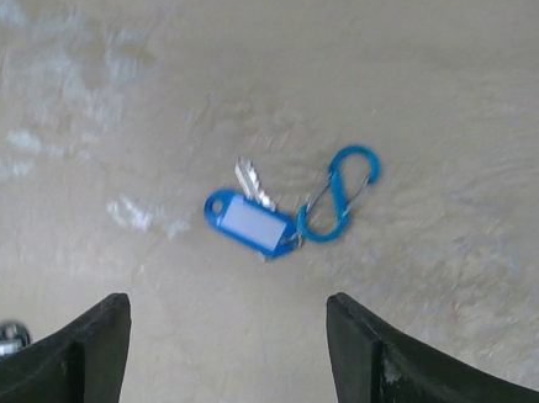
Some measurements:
So if I just push forward from here, do I pass within 4 cm of the blue clip at (x=341, y=194)? Reply YES or NO. -> NO
What is the lateral distance, with direction, from the gripper tips to the blue tag at (x=252, y=223), in centimeters? -> right by 1.1
What's the range from the camera to the blue tag at (x=252, y=223), in centimeters? Number only. -> 24.1
